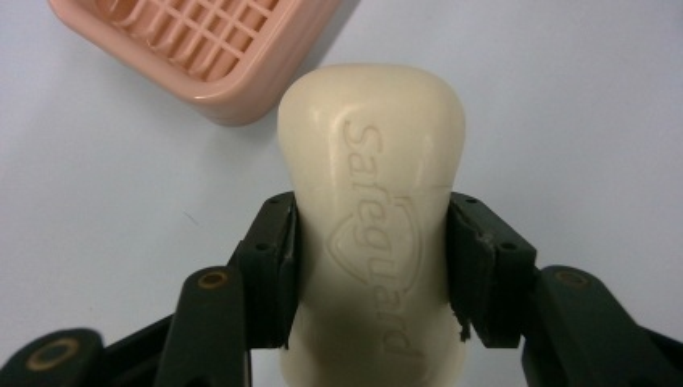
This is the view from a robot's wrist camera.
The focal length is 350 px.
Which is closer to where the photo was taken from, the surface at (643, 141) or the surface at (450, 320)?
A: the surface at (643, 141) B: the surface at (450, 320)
B
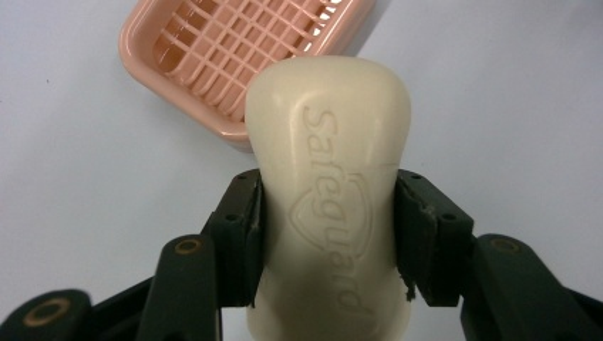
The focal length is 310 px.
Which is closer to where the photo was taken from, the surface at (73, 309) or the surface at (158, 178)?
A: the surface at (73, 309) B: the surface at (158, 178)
A
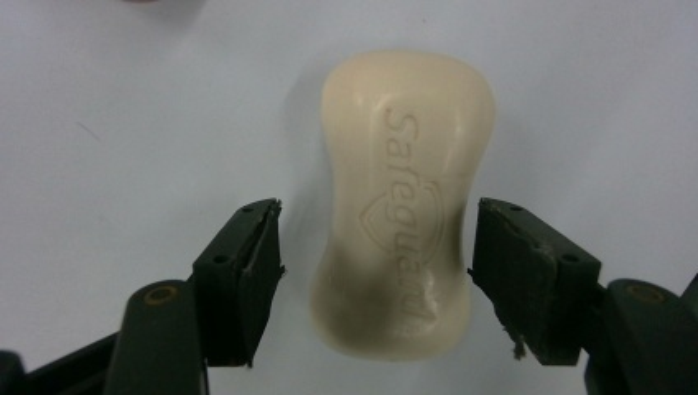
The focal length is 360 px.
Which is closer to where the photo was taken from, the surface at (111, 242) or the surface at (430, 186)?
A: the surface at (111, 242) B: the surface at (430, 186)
B
